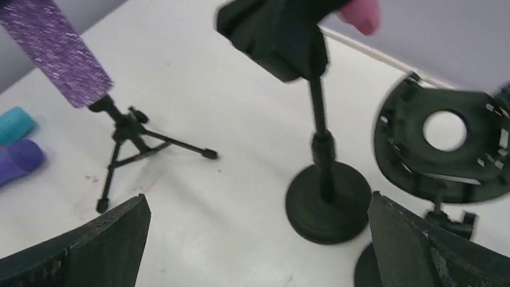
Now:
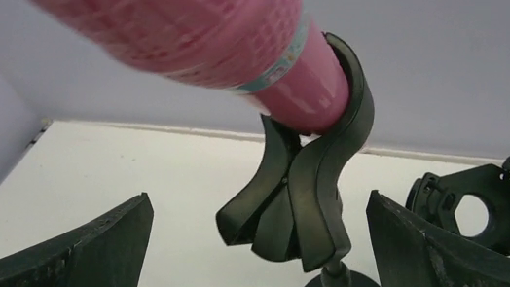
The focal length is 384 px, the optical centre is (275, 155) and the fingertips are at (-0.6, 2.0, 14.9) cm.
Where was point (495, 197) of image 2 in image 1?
[474, 122]
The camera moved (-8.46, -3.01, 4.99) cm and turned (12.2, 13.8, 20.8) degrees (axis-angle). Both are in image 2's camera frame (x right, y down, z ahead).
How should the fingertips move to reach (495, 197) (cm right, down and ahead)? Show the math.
Match in image 1: (474, 122)
Lens distortion: small
Without the rotation = (474, 122) rotated by (-12.2, -13.8, -20.8) degrees = (360, 155)
Disparity in x = 360 - 495 = -135 px
Pixels from centre = 360 - 275 = 85 px
Depth = (focal length * move right - pixels from centre * move ahead) / disparity = (384 * (-8.46) - 85 * 4.99) / (-135) = (-3248.64 - 424.15) / (-135) = -3672.79 / (-135) = 27.2 cm
Right of the camera: about 15.8 cm
Down from the camera: about 3.0 cm
From the fingertips = (right, down, depth) - fingertips = (15.8, 3.0, 27.2) - (-0.6, 2.0, 14.9) = (16.4, 1.0, 12.3) cm
Between the fingers? no
